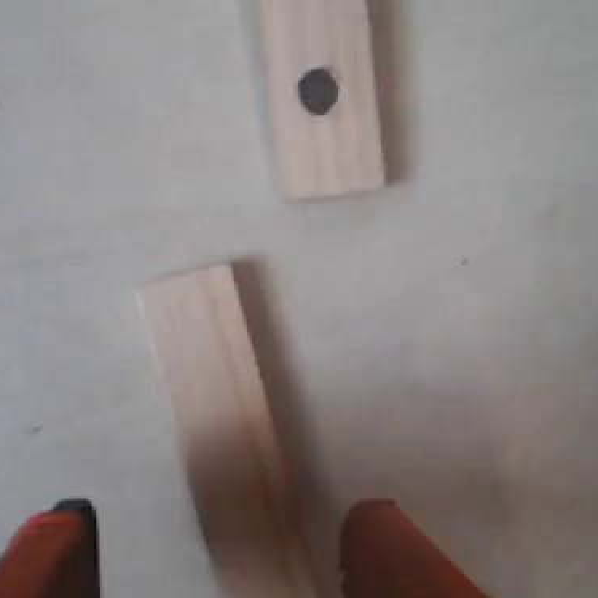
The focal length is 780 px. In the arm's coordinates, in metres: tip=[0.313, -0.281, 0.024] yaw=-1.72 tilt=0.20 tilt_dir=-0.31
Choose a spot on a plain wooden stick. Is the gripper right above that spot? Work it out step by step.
Plain wooden stick: at (230, 479)
Going straight down, the gripper lands at: (224, 505)
Gap right in the picture ≈ 0.001 m
Gap up in the picture ≈ 0.004 m
Picture right, in the arm's axes = (cos(yaw), sin(yaw)) = (cos(-1.72), sin(-1.72)) = (-0.149, -0.989)
Picture up, in the arm's axes = (-sin(yaw), cos(yaw)) = (0.989, -0.149)
Move = gap right × picture right + gap up × picture up = 0.001 × (-0.149, -0.989) + 0.004 × (0.989, -0.149) = (0.004, -0.002) m
New position = tip + move = (0.313, -0.281) + (0.004, -0.002) = (0.317, -0.283) m
Distance to move = √(0.004² + (-0.002)²) = 0.004 m
Lined up (within 0.02 m)? 0.004 < 0.02, so yes
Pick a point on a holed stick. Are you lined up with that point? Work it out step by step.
Holed stick: at (321, 96)
Going straight down, the gripper lands at: (224, 505)
Gap right in the picture ≈ 0.016 m
Gap up in the picture ≈ 0.070 m
Picture right, in the arm's axes = (cos(yaw), sin(yaw)) = (cos(-1.72), sin(-1.72)) = (-0.149, -0.989)
Picture up, in the arm's axes = (-sin(yaw), cos(yaw)) = (0.989, -0.149)
Move = gap right × picture right + gap up × picture up = 0.016 × (-0.149, -0.989) + 0.070 × (0.989, -0.149) = (0.067, -0.026) m
New position = tip + move = (0.313, -0.281) + (0.067, -0.026) = (0.380, -0.307) m
Distance to move = √(0.067² + (-0.026)²) = 0.072 m
Lined up (within 0.02 m)? 0.072 ≥ 0.02, so no
